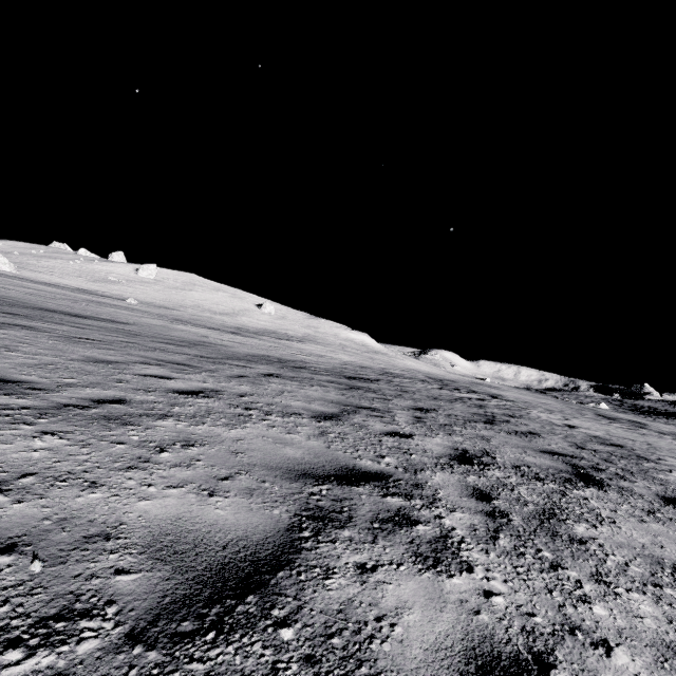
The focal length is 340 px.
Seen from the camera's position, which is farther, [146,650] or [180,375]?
[180,375]

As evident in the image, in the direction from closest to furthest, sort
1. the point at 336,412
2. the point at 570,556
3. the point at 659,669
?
the point at 659,669, the point at 570,556, the point at 336,412

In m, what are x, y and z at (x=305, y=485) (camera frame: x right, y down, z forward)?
(-0.26, 1.19, 2.74)

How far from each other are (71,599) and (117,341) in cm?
938

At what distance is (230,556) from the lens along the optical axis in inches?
67.0

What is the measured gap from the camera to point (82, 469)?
2.20 meters

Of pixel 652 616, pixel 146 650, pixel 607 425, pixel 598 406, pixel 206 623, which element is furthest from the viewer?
pixel 598 406

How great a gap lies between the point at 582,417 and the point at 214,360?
2391 cm

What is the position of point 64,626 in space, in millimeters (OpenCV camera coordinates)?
(-936, 991, 1159)

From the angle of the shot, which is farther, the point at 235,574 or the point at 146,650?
the point at 235,574

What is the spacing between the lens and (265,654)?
1223 mm

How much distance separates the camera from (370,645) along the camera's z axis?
53.4 inches

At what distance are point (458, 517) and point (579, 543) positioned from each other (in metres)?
1.02

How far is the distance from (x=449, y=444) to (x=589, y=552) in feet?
9.44

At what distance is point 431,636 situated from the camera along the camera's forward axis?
147 cm

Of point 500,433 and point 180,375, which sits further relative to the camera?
point 500,433

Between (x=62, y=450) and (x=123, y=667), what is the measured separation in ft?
6.06

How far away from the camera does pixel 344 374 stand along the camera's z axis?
49.3 ft

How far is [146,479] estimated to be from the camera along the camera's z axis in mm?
2268

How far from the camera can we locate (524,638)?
62.4 inches

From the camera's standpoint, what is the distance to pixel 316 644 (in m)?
1.31

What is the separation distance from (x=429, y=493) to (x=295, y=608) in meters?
2.02

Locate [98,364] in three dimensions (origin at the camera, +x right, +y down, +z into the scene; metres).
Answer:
(-3.98, 0.45, 5.62)
